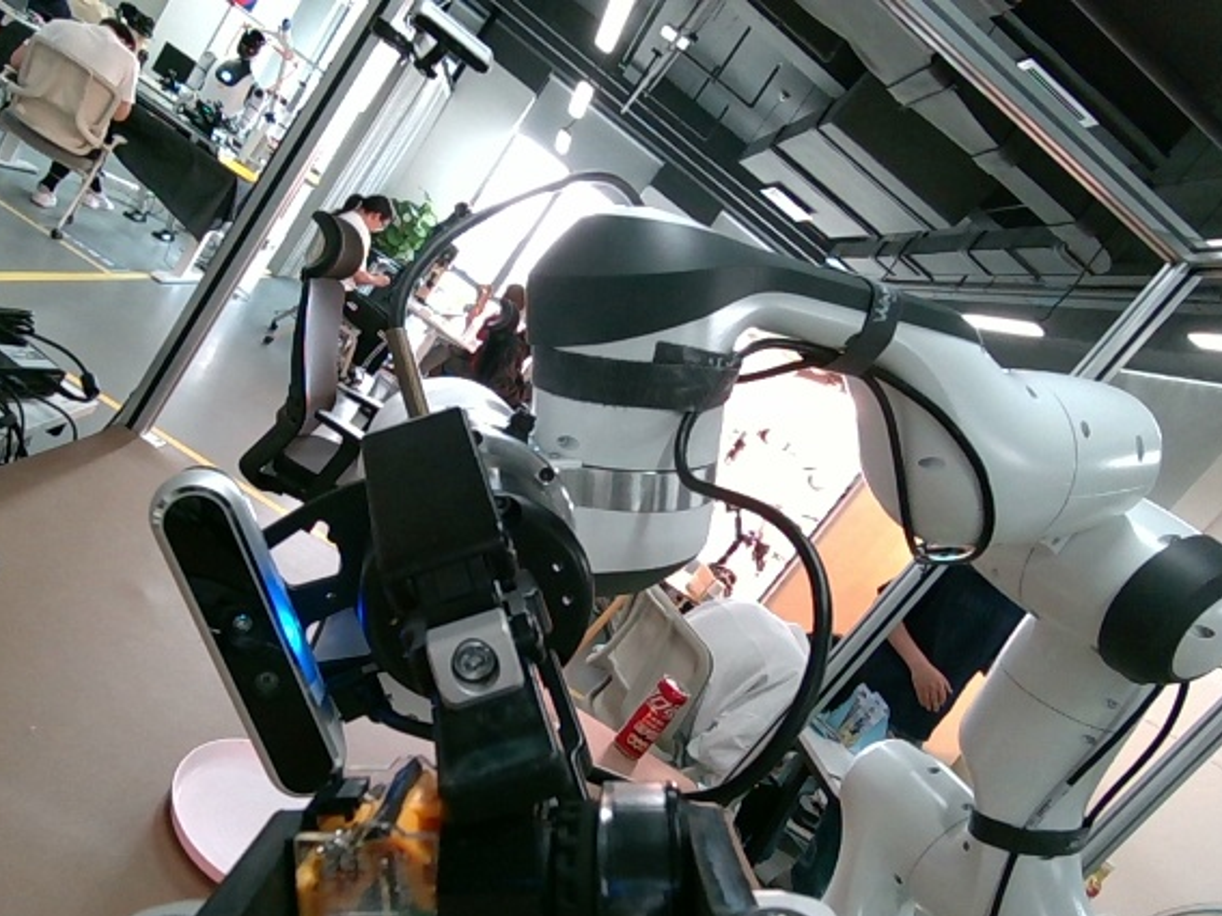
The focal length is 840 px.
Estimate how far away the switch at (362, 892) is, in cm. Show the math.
Real size ≈ 2.2 cm
Edges: (296, 892), (436, 892)
Size in the image = 436 − 296 = 140 px
Distance from the camera = focal length × real size / size in the image = 840 × 2.2 / 140 = 13.2 cm
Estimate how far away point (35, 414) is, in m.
1.164
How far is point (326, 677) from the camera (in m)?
0.237
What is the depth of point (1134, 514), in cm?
52.9
